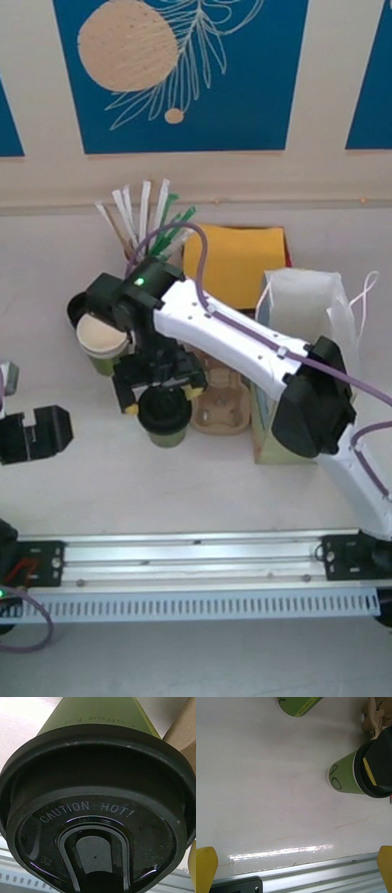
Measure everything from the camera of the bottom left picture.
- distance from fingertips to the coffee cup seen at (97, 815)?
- 2 cm
